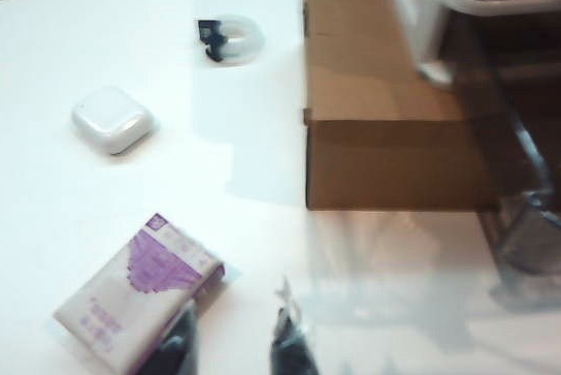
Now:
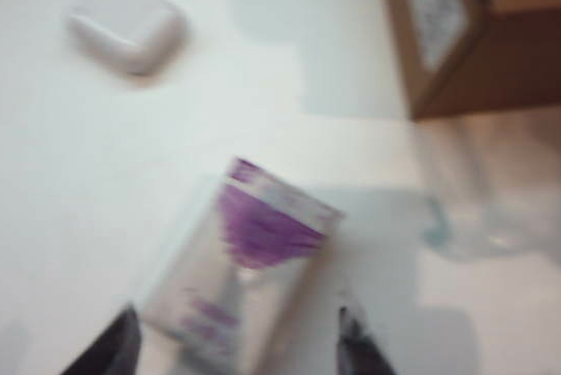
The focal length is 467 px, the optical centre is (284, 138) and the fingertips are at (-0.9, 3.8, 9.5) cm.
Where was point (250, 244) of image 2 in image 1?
[144, 273]
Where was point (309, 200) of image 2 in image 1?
[200, 250]
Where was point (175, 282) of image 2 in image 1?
[87, 293]
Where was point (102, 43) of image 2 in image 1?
[89, 132]
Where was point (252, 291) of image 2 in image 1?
[136, 308]
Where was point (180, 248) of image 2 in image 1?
[96, 270]
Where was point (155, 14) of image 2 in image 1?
[130, 114]
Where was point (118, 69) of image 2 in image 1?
[100, 150]
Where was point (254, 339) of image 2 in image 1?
[130, 343]
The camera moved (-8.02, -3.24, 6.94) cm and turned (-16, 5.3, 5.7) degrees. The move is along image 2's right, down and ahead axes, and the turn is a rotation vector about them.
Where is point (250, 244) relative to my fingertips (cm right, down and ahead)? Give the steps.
In image 1: (144, 273)
Lens distortion: small
Corrected for the turn = (144, 273) rotated by (16, -5.3, -5.7) degrees = (110, 156)
Shift in x = 110 - 250 = -140 px
Pixels from centre = 110 - 284 = -174 px
Depth = (focal length * move right - pixels from centre * move ahead) / shift = (467 * (-8.02) - (-174) * 6.94) / (-140) = (-3745.34 - (-1207.56)) / (-140) = -2537.78 / (-140) = 18.1 cm
Right of the camera = (x - centre x) * depth / focal length = (250 - 284) * 18.1 / 467 = -1.3 cm
Down from the camera = (y - centre y) * depth / focal length = (244 - 138) * 18.1 / 467 = 4.1 cm
Offset = (right, down, depth) - fingertips = (-1.3, 4.1, 18.1) - (-0.9, 3.8, 9.5) = (-0.4, 0.3, 8.6) cm
Between the fingers? no
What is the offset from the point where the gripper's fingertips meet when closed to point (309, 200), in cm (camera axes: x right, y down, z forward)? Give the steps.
In image 1: (200, 250)
Lens distortion: small
Corrected for the turn = (200, 250) rotated by (16, -5.3, -5.7) degrees = (163, 128)
Shift in x = 163 - 309 = -146 px
Pixels from centre = 163 - 284 = -121 px
Depth = (focal length * move right - pixels from centre * move ahead) / shift = (467 * (-8.02) - (-121) * 6.94) / (-146) = (-3745.34 - (-839.74)) / (-146) = -2905.6 / (-146) = 19.9 cm
Right of the camera = (x - centre x) * depth / focal length = (309 - 284) * 19.9 / 467 = 1.1 cm
Down from the camera = (y - centre y) * depth / focal length = (200 - 138) * 19.9 / 467 = 2.6 cm
Offset = (right, down, depth) - fingertips = (1.1, 2.6, 19.9) - (-0.9, 3.8, 9.5) = (2.0, -1.2, 10.4) cm
Between the fingers? no
